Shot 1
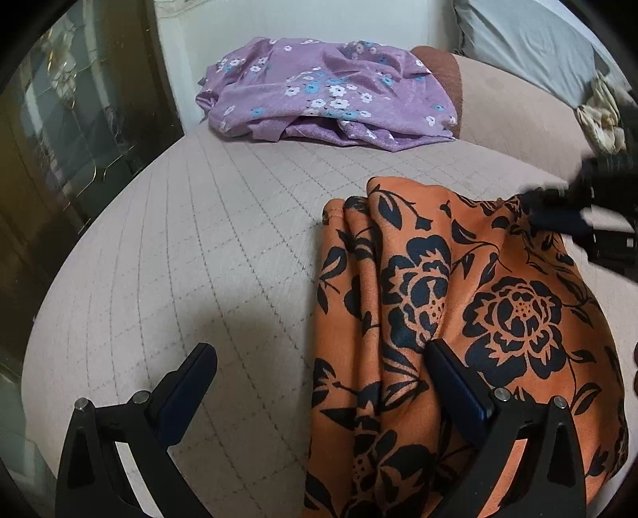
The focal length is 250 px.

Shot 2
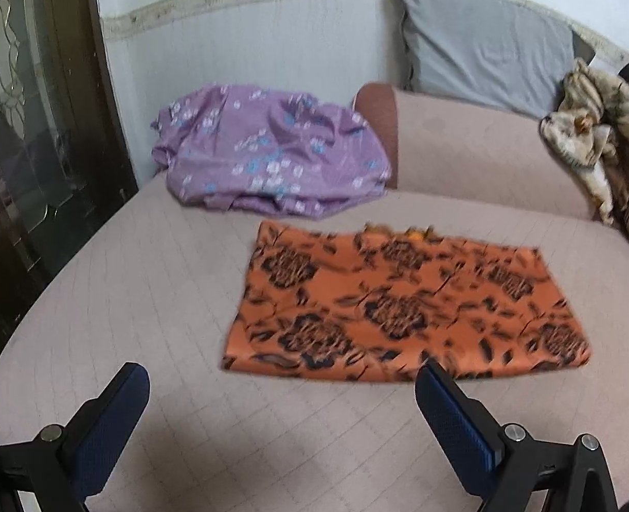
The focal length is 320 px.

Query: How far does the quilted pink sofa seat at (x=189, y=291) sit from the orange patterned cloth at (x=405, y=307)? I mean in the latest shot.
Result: 0.295 m
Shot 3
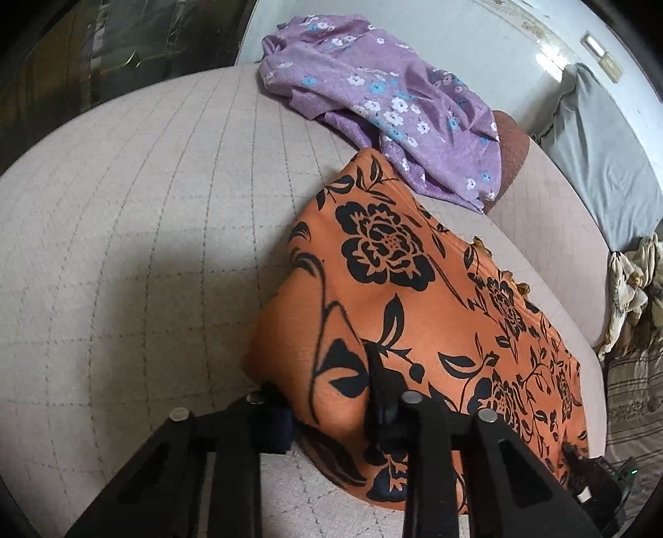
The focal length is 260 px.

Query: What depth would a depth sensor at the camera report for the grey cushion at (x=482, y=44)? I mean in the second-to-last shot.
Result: 0.635 m or so.
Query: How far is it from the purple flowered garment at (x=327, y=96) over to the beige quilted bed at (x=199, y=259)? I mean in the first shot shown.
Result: Roughly 0.291 m.
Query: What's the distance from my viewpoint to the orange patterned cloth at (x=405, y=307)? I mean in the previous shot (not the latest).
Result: The depth is 0.365 m.
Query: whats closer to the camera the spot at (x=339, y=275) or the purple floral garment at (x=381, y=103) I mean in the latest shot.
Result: Closer: the spot at (x=339, y=275)
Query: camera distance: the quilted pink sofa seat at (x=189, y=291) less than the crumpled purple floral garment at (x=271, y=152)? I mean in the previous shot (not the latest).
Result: Yes.
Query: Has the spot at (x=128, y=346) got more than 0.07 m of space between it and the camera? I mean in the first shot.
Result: Yes.
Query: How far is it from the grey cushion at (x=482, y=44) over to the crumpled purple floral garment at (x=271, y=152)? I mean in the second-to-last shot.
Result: The distance is about 0.674 m.
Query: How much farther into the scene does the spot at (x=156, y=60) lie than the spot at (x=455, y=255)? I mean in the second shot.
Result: The spot at (x=156, y=60) is farther by 0.406 m.
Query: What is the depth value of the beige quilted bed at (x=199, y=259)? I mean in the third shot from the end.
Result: It's 0.196 m away.
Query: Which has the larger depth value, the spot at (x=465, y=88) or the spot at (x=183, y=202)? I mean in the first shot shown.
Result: Probably the spot at (x=465, y=88).
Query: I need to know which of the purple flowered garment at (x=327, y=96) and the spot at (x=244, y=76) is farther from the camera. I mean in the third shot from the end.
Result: Probably the spot at (x=244, y=76).
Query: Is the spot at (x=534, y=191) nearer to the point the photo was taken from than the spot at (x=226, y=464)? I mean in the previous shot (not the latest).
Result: No.
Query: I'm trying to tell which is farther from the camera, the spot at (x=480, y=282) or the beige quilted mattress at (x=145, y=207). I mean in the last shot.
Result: It would be the spot at (x=480, y=282).
